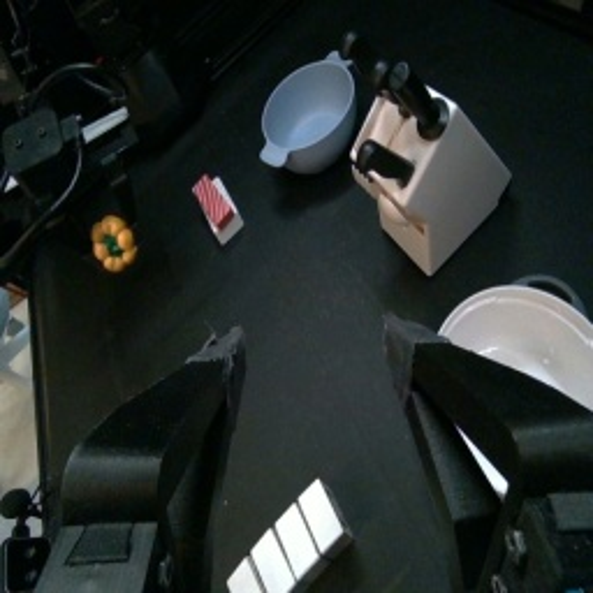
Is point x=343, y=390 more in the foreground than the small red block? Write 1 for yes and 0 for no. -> 1
